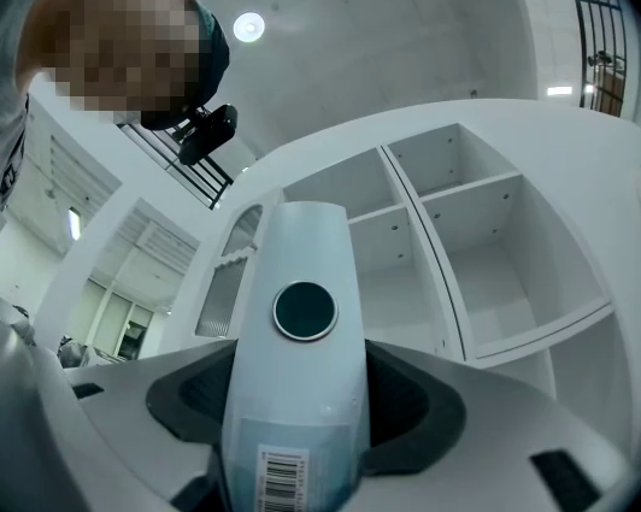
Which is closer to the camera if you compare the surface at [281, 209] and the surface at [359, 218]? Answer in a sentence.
That would be the surface at [281, 209].

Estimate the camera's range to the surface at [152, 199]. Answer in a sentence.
It's 125.3cm away.

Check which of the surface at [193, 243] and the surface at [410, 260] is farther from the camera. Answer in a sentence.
The surface at [193, 243] is farther.

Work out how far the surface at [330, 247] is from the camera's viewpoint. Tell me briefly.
Roughly 12.2cm from the viewpoint.

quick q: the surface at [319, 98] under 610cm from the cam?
Yes.

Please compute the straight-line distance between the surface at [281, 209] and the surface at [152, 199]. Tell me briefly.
195.7cm

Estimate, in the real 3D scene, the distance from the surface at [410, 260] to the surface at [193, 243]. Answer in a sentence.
I get 198.3cm.

